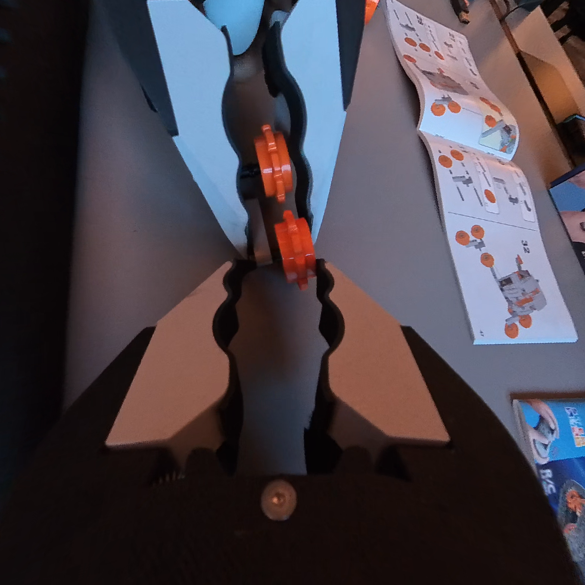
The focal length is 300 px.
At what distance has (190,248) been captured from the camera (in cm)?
14.9

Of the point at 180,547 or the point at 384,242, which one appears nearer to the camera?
the point at 180,547

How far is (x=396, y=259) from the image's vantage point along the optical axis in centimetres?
20.5

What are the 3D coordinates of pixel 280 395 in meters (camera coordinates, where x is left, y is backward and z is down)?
(0.006, -0.145, 0.050)

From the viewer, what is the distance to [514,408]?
20.4 centimetres

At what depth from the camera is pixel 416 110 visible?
27.4 centimetres

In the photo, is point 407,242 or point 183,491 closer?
point 183,491

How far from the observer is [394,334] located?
0.09m

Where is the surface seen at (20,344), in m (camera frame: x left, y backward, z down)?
(0.091, -0.097, 0.017)

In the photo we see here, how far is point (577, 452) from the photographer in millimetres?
208

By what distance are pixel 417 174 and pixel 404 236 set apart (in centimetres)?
6.6

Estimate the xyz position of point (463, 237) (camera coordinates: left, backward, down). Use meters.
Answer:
(-0.134, -0.239, -0.043)

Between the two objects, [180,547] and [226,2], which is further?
[226,2]

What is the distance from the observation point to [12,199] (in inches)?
4.24

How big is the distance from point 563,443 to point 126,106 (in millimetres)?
338

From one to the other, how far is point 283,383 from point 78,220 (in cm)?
12.1

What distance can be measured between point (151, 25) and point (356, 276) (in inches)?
5.80

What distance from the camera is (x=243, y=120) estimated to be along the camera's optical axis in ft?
0.62

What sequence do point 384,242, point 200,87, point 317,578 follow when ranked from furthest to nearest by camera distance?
point 384,242 → point 200,87 → point 317,578

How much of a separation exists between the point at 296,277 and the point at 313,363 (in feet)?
0.15

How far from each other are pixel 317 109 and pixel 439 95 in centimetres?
20.6

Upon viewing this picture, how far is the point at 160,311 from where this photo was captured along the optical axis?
13.5 cm

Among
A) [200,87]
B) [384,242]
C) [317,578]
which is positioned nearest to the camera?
[317,578]
